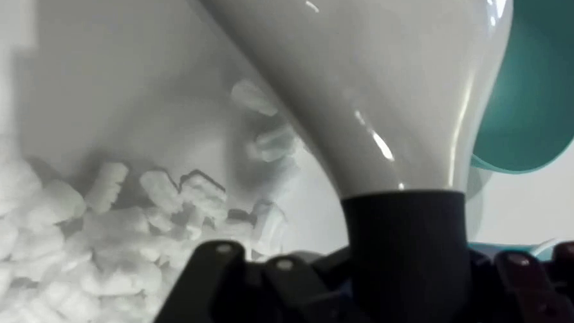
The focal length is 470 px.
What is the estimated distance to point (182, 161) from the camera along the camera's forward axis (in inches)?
10.43

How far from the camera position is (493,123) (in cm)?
37.3

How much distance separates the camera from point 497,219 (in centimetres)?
40.0

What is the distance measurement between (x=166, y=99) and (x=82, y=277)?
10.3 cm

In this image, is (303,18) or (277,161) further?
(277,161)

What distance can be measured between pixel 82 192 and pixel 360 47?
183 mm

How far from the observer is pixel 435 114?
12.7 cm

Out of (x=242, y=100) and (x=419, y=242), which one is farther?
(x=242, y=100)

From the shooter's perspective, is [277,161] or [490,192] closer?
[277,161]

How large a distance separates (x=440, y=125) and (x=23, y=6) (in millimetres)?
209

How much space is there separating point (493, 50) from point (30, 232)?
0.218 meters

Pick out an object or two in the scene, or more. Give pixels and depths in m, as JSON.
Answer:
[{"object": "teal bowl", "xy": [548, 80], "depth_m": 0.365}, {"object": "brush", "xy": [395, 74], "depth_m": 0.125}]

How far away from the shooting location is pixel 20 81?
0.765 ft

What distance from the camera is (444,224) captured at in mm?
125

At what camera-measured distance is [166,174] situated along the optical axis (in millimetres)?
260

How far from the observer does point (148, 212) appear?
0.869 feet

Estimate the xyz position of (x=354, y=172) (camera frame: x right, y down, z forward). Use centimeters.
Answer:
(1.8, 0.3, 12.9)

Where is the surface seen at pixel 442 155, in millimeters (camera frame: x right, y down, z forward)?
(42, -2, 128)
